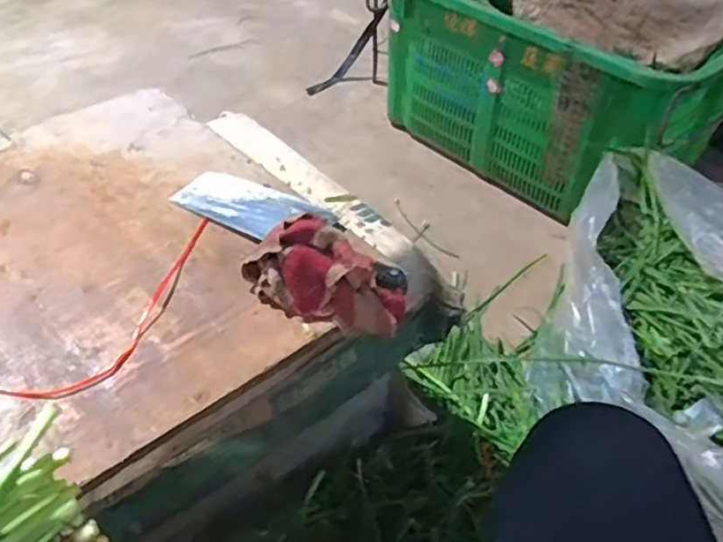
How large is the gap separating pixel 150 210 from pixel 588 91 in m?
0.824

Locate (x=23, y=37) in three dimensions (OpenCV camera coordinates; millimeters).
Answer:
(-1068, -738, 1971)

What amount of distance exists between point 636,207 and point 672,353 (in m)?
0.348

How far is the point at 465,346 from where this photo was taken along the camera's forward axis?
1069 millimetres

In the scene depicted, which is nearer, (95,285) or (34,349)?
(34,349)

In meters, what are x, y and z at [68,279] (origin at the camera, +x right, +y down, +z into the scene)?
(-0.280, 0.008, 0.599)

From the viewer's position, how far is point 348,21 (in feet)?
7.259

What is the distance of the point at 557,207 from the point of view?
1.359m

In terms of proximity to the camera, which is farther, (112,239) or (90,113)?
(90,113)

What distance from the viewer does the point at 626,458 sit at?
0.546 m

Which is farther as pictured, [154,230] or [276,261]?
[154,230]

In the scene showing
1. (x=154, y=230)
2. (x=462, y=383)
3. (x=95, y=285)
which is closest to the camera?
(x=95, y=285)

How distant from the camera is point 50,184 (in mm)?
709

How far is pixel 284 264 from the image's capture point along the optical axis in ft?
1.872

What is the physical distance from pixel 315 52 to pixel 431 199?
772 millimetres

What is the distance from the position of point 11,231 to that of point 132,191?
135 mm

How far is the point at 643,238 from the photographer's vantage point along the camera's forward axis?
1.063m

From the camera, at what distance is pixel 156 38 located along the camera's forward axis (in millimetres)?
1977

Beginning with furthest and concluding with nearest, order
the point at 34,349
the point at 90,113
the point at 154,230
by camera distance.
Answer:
the point at 90,113 > the point at 154,230 > the point at 34,349

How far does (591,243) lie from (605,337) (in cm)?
17.4

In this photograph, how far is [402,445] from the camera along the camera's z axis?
2.821 feet

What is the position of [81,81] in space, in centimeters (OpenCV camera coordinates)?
(-80.4, -54.4, 180.2)

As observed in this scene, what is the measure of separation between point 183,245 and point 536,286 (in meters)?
0.789
